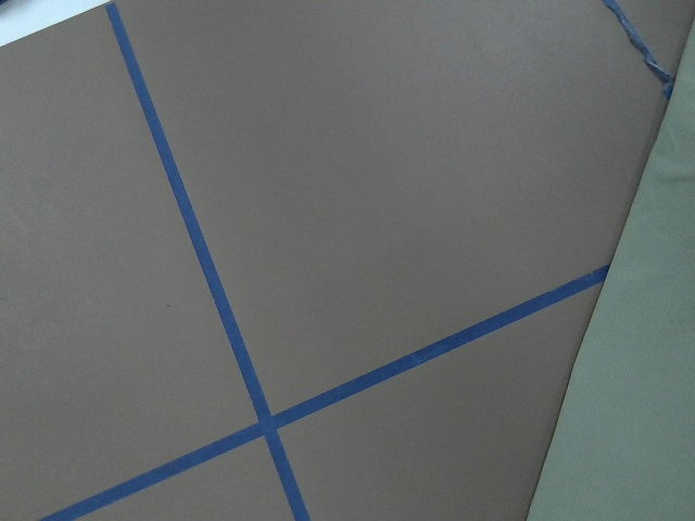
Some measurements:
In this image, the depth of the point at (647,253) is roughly 38.4 cm.
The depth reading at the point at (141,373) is 38.2 cm.
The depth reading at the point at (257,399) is 37.4 cm.
